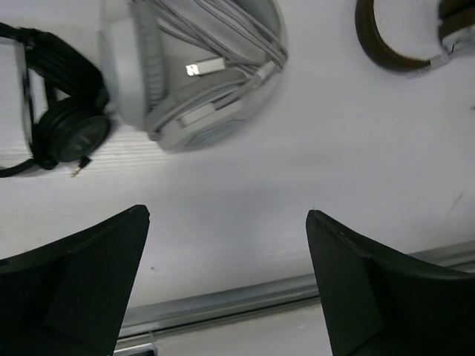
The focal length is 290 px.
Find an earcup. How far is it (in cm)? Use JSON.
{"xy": [151, 42], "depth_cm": 25.1}
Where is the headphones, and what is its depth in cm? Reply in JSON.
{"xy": [188, 118], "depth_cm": 25.7}
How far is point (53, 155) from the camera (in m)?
0.275
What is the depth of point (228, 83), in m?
0.264
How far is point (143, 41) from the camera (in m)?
0.248
